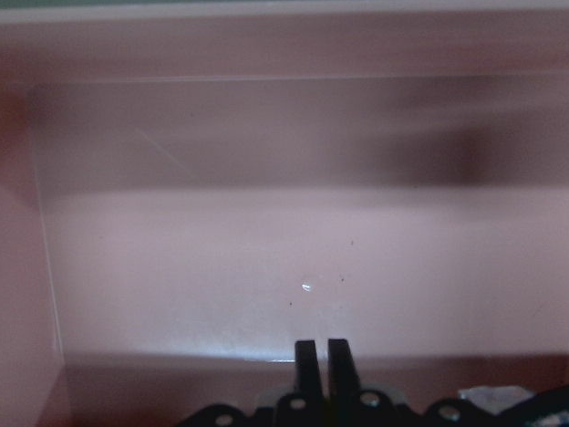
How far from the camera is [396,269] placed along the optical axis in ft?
0.76

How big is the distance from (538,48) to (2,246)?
25.2 centimetres

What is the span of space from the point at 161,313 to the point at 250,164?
100mm

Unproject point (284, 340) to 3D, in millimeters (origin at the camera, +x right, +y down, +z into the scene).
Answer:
(0, 73, 242)

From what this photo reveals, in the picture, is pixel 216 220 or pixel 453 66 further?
pixel 216 220

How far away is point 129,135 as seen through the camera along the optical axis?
224 mm

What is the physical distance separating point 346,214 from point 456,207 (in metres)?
0.06

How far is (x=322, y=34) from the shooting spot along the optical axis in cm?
13.1

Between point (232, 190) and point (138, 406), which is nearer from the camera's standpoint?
point (232, 190)

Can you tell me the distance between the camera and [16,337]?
0.21 m

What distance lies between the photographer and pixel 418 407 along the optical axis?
0.806 ft

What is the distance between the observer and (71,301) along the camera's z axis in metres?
0.24

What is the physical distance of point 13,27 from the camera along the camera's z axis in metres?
0.12

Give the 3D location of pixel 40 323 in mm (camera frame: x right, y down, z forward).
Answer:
(-134, 61, 233)

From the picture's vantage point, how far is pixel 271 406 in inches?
4.70

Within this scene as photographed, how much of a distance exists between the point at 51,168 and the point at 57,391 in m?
0.13

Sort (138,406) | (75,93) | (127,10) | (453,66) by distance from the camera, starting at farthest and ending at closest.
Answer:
(138,406), (75,93), (453,66), (127,10)

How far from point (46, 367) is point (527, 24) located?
10.79 inches

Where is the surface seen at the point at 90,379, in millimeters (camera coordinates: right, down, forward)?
(-116, 99, 253)

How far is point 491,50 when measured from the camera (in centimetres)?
16.1

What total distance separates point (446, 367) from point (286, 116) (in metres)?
0.17

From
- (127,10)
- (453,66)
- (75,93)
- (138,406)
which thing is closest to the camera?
(127,10)

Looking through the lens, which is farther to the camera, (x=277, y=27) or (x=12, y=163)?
(x=12, y=163)
